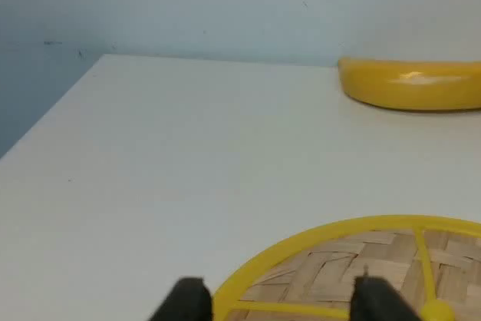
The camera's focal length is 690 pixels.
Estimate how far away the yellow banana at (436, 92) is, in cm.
48.9
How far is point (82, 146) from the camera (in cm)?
46.9
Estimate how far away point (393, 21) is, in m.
0.554
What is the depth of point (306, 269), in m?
0.361
